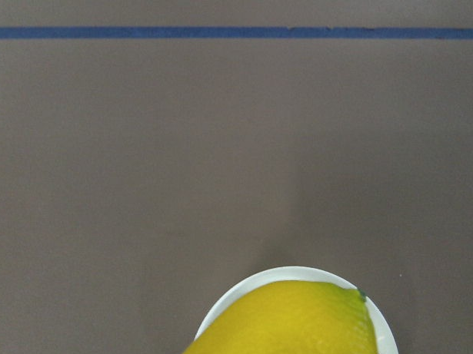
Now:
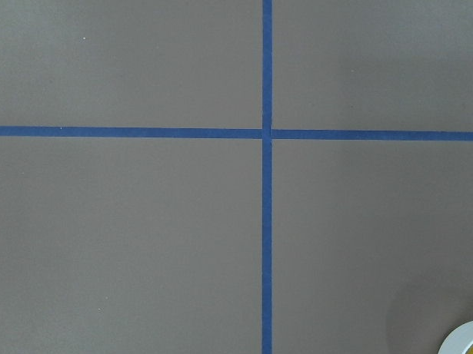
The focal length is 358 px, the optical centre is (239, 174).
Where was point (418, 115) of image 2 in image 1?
[185, 5]
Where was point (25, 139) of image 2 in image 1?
out of view
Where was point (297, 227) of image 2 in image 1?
[7, 156]
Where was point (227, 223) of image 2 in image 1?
out of view
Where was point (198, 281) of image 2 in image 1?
out of view
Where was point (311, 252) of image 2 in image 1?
[25, 190]
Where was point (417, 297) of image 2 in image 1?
[180, 251]
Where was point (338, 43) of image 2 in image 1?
out of view
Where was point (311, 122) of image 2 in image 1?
[36, 16]
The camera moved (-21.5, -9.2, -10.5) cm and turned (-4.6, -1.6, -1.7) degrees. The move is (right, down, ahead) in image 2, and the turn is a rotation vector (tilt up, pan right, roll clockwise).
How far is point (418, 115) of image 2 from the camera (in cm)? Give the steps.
In image 1: (185, 5)
Lens distortion: small
Corrected for the turn = (185, 5) rotated by (4.6, 1.6, 1.7) degrees = (199, -32)
Parallax in x = 199 - 418 = -219 px
Pixels from centre = 199 - 239 = -40 px
Depth = (focal length * move right - pixels from centre * move ahead) / parallax = (358 * (-21.5) - (-40) * (-10.5)) / (-219) = (-7697 - 420) / (-219) = -8117 / (-219) = 37.1 cm
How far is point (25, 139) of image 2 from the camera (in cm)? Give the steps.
In image 1: out of view, so can't triangulate
Estimated depth ≈ 35.8 cm
